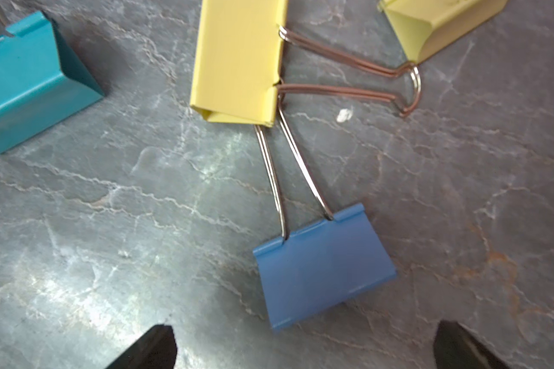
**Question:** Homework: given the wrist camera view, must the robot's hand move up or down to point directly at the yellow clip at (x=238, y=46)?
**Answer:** up

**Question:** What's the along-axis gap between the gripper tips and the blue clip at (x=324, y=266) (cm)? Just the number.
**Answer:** 2.7

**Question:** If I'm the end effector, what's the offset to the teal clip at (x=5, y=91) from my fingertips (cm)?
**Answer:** left by 10.9; up by 6.8; forward by 4.4

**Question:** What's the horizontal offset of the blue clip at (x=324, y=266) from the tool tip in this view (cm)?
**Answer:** right by 0.9

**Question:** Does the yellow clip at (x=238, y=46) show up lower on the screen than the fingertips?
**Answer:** no

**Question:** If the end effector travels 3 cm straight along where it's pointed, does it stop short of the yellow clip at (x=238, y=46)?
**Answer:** yes

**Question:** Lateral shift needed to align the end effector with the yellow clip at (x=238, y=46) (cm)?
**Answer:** left by 2.6

